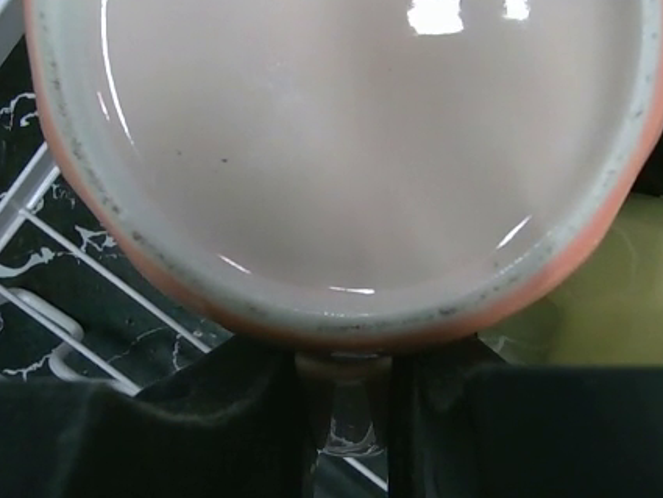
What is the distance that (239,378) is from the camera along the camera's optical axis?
8.1cm

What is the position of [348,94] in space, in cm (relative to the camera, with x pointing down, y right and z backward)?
(-1.8, 0.2, -7.0)

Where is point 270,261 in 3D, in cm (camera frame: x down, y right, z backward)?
(0.1, -0.7, -7.5)

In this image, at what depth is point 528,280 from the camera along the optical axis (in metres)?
0.072

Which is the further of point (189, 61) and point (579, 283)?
point (579, 283)

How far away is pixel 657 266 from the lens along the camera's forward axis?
121 mm

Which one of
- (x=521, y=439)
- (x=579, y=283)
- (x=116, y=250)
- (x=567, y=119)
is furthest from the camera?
(x=116, y=250)

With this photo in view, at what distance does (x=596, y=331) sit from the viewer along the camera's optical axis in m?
0.122

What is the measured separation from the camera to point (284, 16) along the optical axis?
0.070m

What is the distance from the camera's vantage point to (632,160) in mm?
68

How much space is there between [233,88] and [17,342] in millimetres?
238

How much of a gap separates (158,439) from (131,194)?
0.127 ft

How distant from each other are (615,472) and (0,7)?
0.155 meters

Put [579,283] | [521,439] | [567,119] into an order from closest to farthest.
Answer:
[521,439] < [567,119] < [579,283]

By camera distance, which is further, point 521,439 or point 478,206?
point 478,206

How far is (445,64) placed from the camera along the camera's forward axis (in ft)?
0.226

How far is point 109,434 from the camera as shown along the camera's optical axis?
3.6cm

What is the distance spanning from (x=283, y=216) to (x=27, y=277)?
0.226 meters

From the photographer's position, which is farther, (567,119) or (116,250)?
(116,250)

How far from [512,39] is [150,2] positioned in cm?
4.2

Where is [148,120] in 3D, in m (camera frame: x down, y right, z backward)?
(-0.015, -0.021, -0.073)

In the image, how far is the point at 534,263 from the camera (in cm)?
7.1
